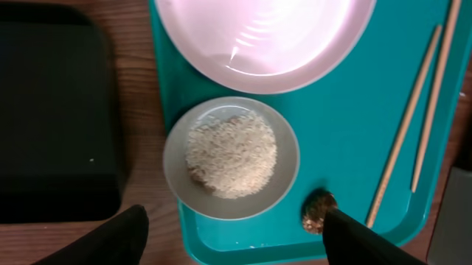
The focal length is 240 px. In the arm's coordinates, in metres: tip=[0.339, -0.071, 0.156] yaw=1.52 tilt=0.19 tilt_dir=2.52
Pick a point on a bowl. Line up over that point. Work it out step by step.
Bowl: at (223, 107)
Going straight down, the gripper lands at: (220, 122)
Offset right in the image ≈ 0.003 m
Offset up in the image ≈ 0.014 m
Image right, in the arm's axes = (cos(yaw), sin(yaw)) = (cos(1.52), sin(1.52)) = (0.051, 0.999)
Image up, in the arm's axes = (-sin(yaw), cos(yaw)) = (-0.999, 0.051)
Move = offset right × image right + offset up × image up = 0.003 × (0.051, 0.999) + 0.014 × (-0.999, 0.051) = (-0.014, 0.004) m
New position = tip + move = (0.339, -0.071) + (-0.014, 0.004) = (0.325, -0.067) m
Distance to move = √((-0.014)² + 0.004²) = 0.015 m
Lined up before the move (within 0.02 m)? 0.015 < 0.02, so yes
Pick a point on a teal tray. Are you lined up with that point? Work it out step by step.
Teal tray: at (343, 112)
Going straight down, the gripper lands at: (220, 122)
Offset right in the image ≈ 0.133 m
Offset up in the image ≈ 0.006 m
Image right, in the arm's axes = (cos(yaw), sin(yaw)) = (cos(1.52), sin(1.52)) = (0.051, 0.999)
Image up, in the arm's axes = (-sin(yaw), cos(yaw)) = (-0.999, 0.051)
Move = offset right × image right + offset up × image up = 0.133 × (0.051, 0.999) + 0.006 × (-0.999, 0.051) = (0.001, 0.133) m
New position = tip + move = (0.339, -0.071) + (0.001, 0.133) = (0.340, 0.062) m
Distance to move = √(0.001² + 0.133²) = 0.133 m
Lined up (within 0.02 m)? 0.133 ≥ 0.02, so no
